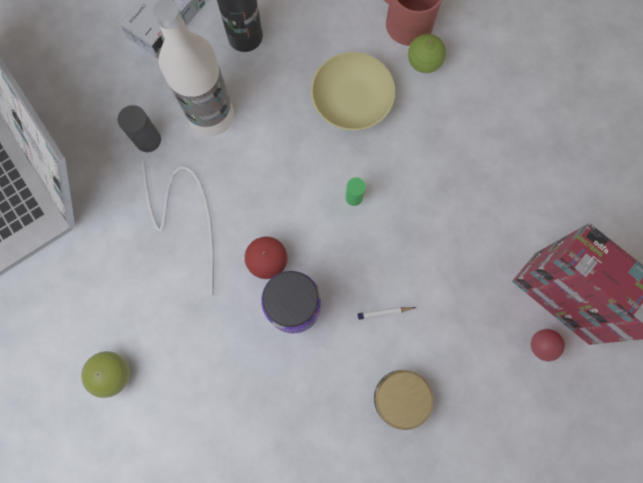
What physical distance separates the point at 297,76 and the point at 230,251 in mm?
313

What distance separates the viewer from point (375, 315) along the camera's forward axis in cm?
94.4

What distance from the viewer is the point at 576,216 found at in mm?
986

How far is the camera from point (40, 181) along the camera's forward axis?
0.987 metres

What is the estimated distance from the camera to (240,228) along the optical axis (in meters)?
0.983

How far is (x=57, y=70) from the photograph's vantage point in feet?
3.408

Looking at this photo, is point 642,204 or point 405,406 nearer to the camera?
point 405,406

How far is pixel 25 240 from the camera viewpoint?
96.7cm

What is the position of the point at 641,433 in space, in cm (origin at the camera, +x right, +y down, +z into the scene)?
(47.5, 28.5, 91.7)

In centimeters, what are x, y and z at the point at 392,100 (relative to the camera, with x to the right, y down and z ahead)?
(11.4, -22.4, 99.0)

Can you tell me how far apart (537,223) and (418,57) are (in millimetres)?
324

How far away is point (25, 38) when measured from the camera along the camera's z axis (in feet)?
3.449

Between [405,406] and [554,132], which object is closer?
[405,406]

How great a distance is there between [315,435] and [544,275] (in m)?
0.401

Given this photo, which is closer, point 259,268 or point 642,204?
point 259,268

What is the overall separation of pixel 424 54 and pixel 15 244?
0.707 meters

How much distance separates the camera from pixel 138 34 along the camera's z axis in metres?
1.004
